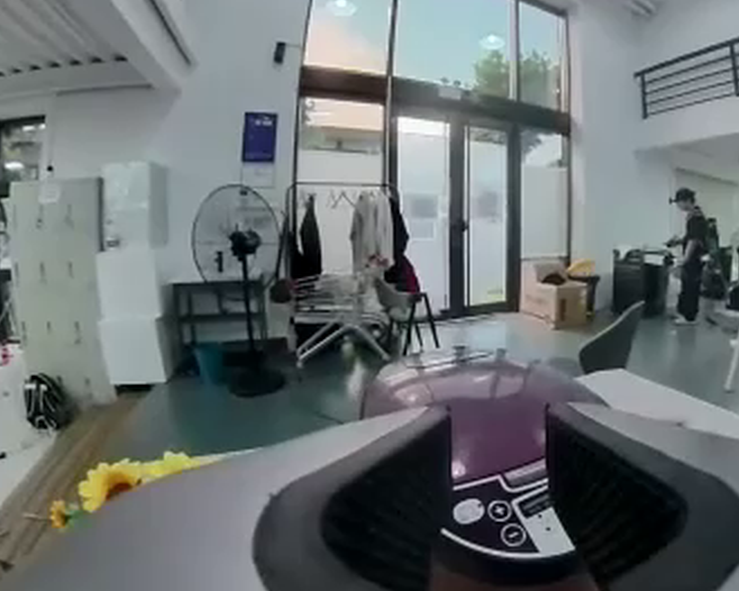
The scene depth at the spot at pixel (286, 230) is 3.2 metres.
The scene depth at the spot at pixel (326, 167) is 3.4 metres.
The scene depth at the spot at pixel (344, 214) is 3.4 metres.
